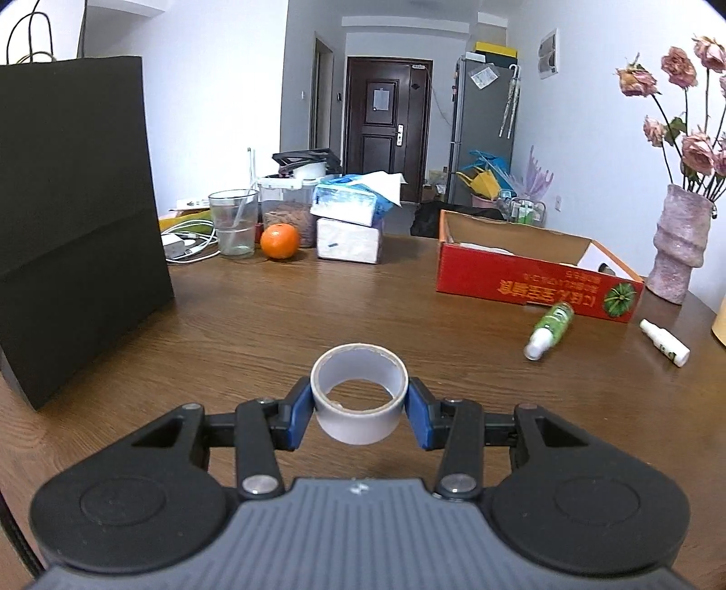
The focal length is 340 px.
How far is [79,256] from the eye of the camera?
25.5 cm

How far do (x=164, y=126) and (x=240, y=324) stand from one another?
129.30 inches

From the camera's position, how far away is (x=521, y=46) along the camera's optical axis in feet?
7.211

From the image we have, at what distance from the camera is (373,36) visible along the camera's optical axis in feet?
12.126

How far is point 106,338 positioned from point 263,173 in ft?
8.875

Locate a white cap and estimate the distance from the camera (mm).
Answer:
(538, 344), 325 mm

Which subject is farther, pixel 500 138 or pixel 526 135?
pixel 500 138

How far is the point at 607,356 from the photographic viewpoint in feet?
1.121

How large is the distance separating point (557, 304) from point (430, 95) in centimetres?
472.1

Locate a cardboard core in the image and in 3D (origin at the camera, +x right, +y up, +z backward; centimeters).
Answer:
[359,394], at (-0.2, -7.9, -28.5)

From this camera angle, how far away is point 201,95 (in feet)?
7.843

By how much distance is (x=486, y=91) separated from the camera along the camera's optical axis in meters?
2.495

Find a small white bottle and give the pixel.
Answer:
[664,341]

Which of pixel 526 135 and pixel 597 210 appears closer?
pixel 597 210

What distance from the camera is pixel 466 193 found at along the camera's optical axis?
287.4cm

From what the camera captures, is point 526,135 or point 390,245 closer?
point 390,245

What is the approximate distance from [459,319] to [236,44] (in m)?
3.079

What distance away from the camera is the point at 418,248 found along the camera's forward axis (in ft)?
2.081

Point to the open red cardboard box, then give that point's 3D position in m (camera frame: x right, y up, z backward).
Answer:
(536, 280), at (0.242, 0.030, -0.427)

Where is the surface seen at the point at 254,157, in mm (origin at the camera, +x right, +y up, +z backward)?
(-911, 1232, -2607)

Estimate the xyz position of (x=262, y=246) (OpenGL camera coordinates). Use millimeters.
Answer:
(-162, 92, -538)
